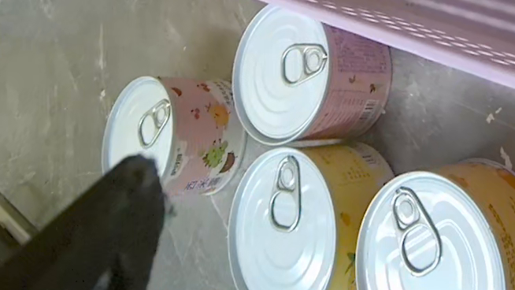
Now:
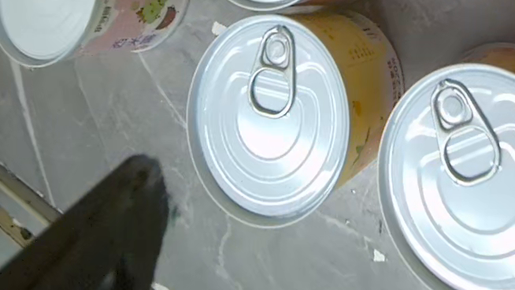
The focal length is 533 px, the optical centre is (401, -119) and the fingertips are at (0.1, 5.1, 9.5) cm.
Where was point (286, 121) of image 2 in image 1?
[295, 234]
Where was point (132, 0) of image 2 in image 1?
[198, 148]
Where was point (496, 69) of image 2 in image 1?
[434, 175]
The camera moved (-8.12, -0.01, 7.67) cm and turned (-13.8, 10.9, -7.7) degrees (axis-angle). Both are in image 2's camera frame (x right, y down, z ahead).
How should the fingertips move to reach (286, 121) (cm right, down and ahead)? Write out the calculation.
Match in image 1: (295, 234)
Lens distortion: small
Without the rotation = (295, 234) rotated by (13.8, -10.9, 7.7) degrees = (167, 65)
Disparity in x = 167 − 286 = -119 px
Pixels from centre = 167 − 401 = -234 px
Depth = (focal length × move right − pixels from centre × move ahead) / disparity = (533 × (-8.12) − (-234) × 7.67) / (-119) = (-4327.96 − (-1794.78)) / (-119) = -2533.18 / (-119) = 21.3 cm
Right of the camera ≈ -4.6 cm
Down from the camera ≈ 8.9 cm
Offset = (right, down, depth) − fingertips = (-4.6, 8.9, 21.3) − (0.1, 5.1, 9.5) = (-4.7, 3.8, 11.8) cm
If I closed now, would that point be between the fingertips? no
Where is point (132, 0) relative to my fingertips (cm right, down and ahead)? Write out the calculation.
Match in image 1: (198, 148)
Lens distortion: small
Without the rotation = (198, 148) rotated by (13.8, -10.9, 7.7) degrees = (67, -16)
Disparity in x = 67 − 132 = -65 px
Pixels from centre = 67 − 401 = -334 px
Depth = (focal length × move right − pixels from centre × move ahead) / disparity = (533 × (-8.12) − (-334) × 7.67) / (-65) = (-4327.96 − (-2561.78)) / (-65) = -1766.18 / (-65) = 27.2 cm
Right of the camera ≈ -13.8 cm
Down from the camera ≈ 5.7 cm
Offset = (right, down, depth) − fingertips = (-13.8, 5.7, 27.2) − (0.1, 5.1, 9.5) = (-13.9, 0.6, 17.7) cm
If I closed now, would that point be between the fingertips? no
